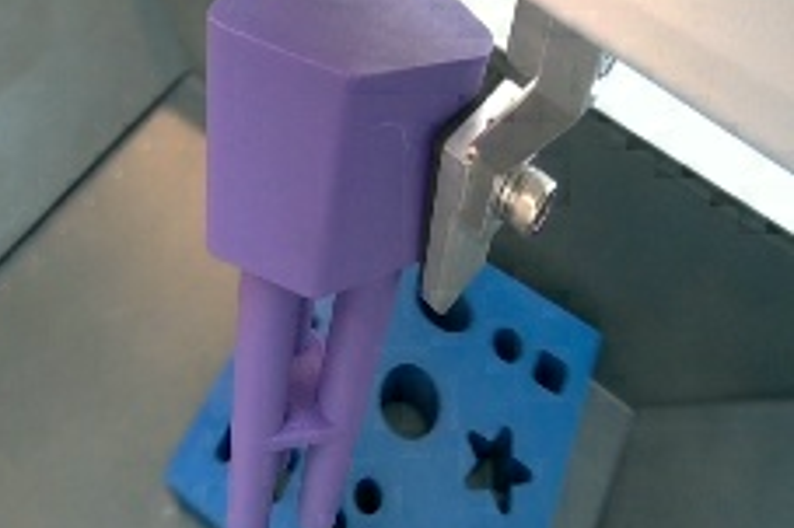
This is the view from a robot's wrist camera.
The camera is 40.0 cm above the table.
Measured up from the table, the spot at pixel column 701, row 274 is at 10.3 cm.
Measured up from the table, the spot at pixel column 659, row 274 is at 8.8 cm.
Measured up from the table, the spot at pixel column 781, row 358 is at 9.0 cm.
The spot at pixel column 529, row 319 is 5.0 cm above the table.
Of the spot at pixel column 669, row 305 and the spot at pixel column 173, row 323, the spot at pixel column 669, row 305 is higher.
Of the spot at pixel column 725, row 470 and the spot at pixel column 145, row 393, the spot at pixel column 725, row 470 is higher.
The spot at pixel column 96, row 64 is 3.9 cm above the table.
